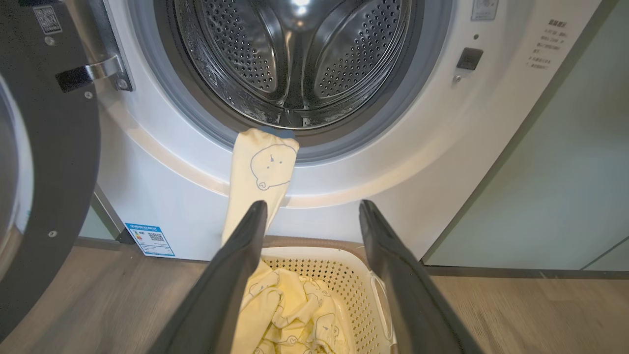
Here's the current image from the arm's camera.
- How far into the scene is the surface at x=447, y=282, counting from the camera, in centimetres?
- roughly 61.1 cm
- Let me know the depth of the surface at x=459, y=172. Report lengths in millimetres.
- roughly 357 mm
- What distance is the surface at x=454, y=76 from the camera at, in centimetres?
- roughly 28.3 cm
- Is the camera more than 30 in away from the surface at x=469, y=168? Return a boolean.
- false
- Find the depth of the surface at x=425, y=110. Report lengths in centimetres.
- roughly 31.4 cm
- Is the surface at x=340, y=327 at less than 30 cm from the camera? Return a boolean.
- false
